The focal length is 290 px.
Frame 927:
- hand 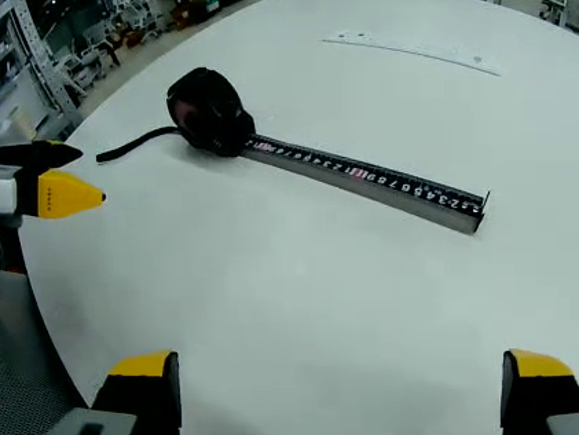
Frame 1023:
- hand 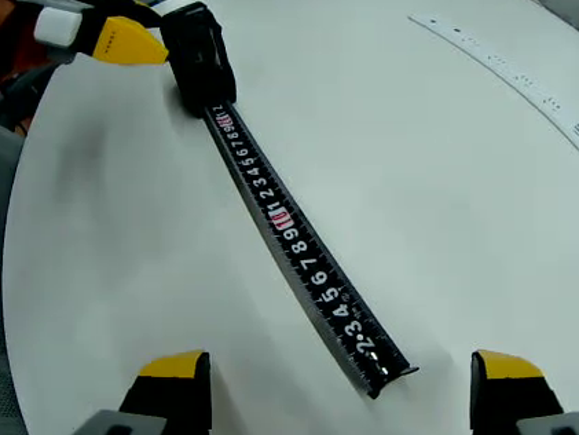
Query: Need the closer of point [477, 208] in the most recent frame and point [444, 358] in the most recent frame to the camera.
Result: point [444, 358] in the most recent frame
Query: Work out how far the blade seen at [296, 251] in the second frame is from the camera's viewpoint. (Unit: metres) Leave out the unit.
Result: 0.15
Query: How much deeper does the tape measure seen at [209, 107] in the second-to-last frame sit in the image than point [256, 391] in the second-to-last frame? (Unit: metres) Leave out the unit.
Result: 0.09
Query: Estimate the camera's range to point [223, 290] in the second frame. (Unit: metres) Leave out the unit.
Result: 0.16
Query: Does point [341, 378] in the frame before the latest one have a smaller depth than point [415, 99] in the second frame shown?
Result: yep
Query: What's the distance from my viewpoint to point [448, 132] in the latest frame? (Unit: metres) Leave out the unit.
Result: 0.19
